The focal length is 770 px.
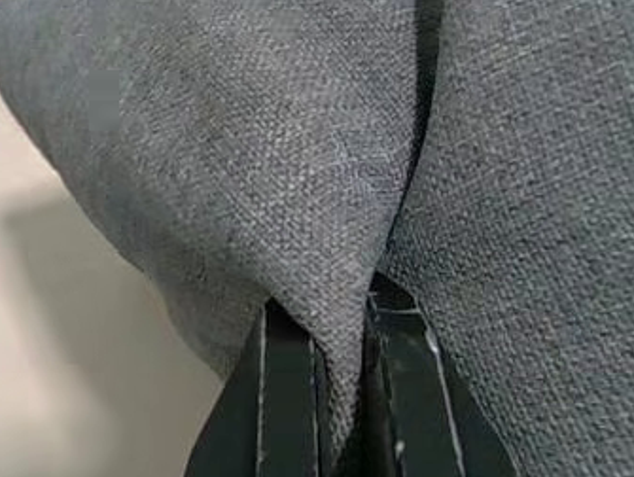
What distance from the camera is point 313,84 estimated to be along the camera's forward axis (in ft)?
0.343

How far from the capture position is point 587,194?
94 mm

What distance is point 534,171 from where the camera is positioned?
9.7cm

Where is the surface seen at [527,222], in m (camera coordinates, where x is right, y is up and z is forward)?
(0.026, 0.002, 0.096)

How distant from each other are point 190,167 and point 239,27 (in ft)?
0.073

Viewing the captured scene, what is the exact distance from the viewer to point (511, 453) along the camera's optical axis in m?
0.087

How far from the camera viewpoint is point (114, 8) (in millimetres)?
133

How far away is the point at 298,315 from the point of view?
9.0cm

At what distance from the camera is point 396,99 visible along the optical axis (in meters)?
0.107

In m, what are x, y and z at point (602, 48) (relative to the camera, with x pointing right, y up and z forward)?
(0.036, 0.024, 0.099)

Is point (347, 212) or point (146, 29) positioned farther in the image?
point (146, 29)

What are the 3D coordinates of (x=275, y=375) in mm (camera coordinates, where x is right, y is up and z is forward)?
(-4, -14, 81)

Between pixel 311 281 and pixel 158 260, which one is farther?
pixel 158 260

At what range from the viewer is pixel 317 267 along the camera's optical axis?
92 millimetres

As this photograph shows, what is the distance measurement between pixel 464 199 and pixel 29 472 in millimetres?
323

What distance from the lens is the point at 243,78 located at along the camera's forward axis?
0.107 meters

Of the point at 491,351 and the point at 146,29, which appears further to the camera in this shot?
the point at 146,29

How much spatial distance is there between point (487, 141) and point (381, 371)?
0.115 ft
